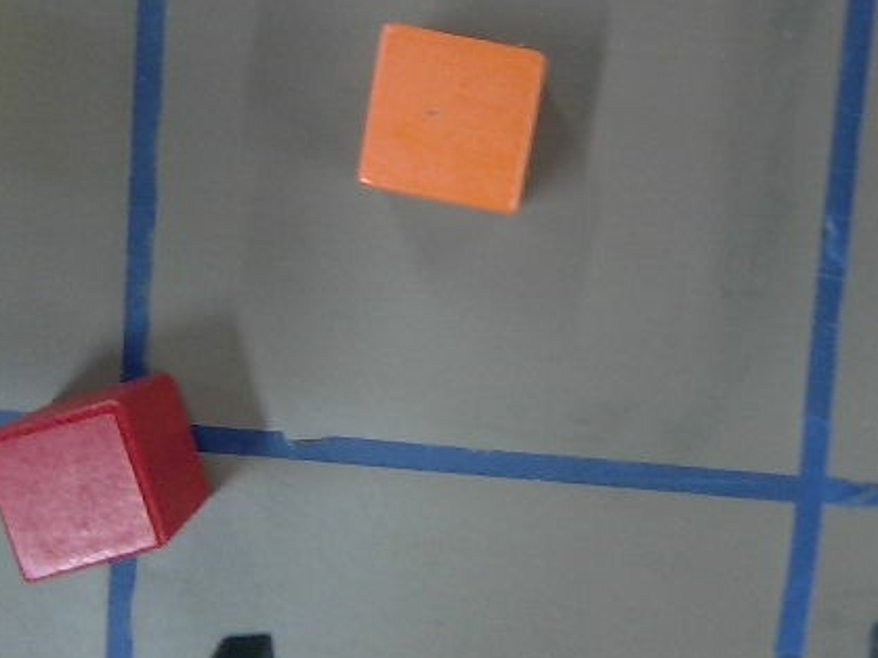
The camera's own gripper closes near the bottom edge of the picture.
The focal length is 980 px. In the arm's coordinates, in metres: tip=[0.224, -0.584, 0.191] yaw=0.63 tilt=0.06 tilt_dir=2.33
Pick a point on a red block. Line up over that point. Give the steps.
Red block: pixel (95, 478)
Spot straight below the gripper: (533, 433)
Error right in the picture ≈ -0.137 m
Error up in the picture ≈ -0.001 m
Picture right, in the arm's axes = (cos(yaw), sin(yaw)) = (cos(0.63), sin(0.63)) = (0.808, 0.589)
Picture up, in the arm's axes = (-sin(yaw), cos(yaw)) = (-0.589, 0.808)
Move = error right × picture right + error up × picture up = -0.137 × (0.808, 0.589) + (-0.001) × (-0.589, 0.808) = (-0.110, -0.082) m
Target = tip + move = (0.224, -0.584) + (-0.110, -0.082) = (0.114, -0.666) m
Length of the move = √((-0.110)² + (-0.082)²) = 0.137 m
Lined up before the move (within 0.02 m)? 0.137 ≥ 0.02, so no
